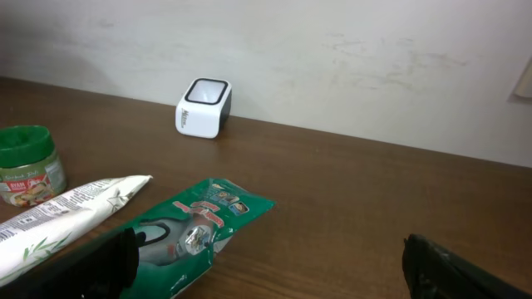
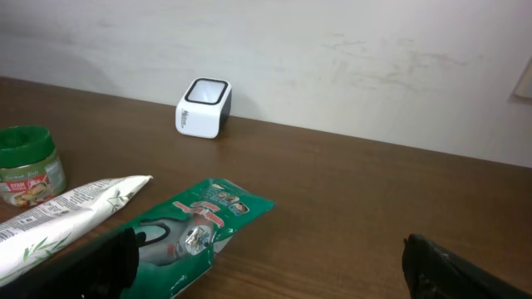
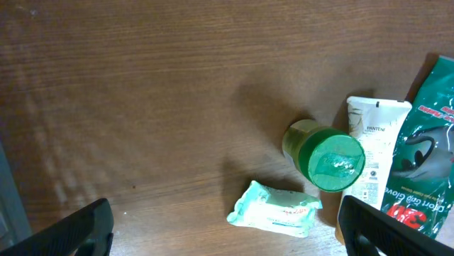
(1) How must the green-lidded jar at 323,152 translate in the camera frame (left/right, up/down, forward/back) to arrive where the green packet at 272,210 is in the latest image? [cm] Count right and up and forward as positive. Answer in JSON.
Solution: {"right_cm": -4.2, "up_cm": -8.1, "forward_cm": 6.0}
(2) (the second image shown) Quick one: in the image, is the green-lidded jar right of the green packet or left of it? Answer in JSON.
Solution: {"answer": "left"}
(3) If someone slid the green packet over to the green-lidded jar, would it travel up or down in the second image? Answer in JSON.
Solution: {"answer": "up"}
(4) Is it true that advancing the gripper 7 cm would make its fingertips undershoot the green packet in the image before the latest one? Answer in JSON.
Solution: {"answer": true}
